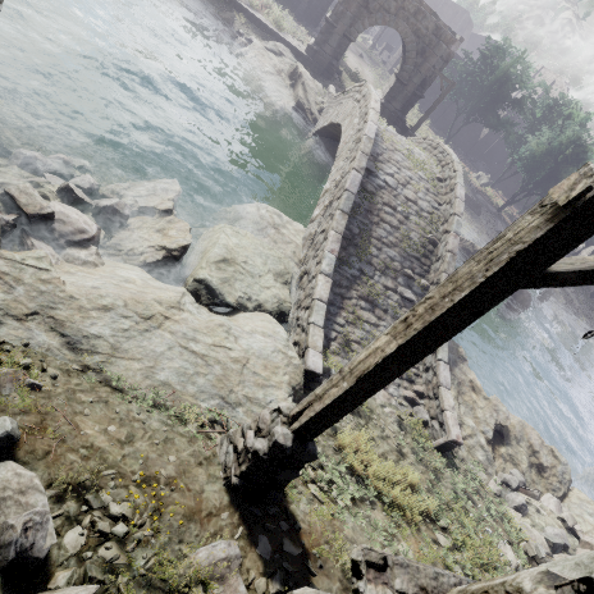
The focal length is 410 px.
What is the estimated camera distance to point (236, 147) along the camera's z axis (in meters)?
16.8

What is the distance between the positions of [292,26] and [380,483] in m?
29.7

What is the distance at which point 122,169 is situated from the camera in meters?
10.7

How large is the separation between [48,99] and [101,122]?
55.6 inches

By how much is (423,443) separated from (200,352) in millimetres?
5311

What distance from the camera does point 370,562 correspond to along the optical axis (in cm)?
221

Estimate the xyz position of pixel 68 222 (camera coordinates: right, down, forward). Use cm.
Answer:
(-404, -134, 720)

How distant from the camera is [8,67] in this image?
35.7ft

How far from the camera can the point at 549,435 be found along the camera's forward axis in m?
18.8

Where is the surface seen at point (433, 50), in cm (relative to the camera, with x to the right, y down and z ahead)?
(832, -1508, 2456)

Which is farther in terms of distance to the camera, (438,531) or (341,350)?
(341,350)

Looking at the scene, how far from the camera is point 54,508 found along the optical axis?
11.6ft

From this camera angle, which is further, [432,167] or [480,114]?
[480,114]

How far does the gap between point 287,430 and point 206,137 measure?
14.1 meters

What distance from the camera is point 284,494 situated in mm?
5296

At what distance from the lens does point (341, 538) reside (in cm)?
507

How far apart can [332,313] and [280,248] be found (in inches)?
94.7

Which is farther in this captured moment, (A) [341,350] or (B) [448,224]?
(B) [448,224]

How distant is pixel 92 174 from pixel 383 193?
7982 mm

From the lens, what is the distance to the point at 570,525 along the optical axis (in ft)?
32.1

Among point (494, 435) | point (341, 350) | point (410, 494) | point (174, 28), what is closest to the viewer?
point (410, 494)

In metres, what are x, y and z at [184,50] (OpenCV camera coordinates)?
(-5.49, -12.09, 19.66)

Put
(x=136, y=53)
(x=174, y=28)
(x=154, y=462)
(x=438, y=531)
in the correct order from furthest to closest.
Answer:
(x=174, y=28), (x=136, y=53), (x=438, y=531), (x=154, y=462)
